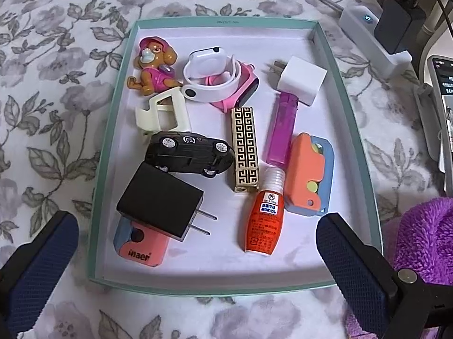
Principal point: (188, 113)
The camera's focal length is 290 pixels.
> What are the coordinates, in millimetres, of the black toy car in a camera-centered frame with axes x forward, y right, z up?
(222, -13, -19)
> Give the position of the black charger in the camera frame (x forward, y right, z up), in millimetres.
(250, 236, 125)
> Provide the 3D position vector of the purple lighter in the camera's frame, axes x forward, y right, z up, in millimetres.
(261, 78, -9)
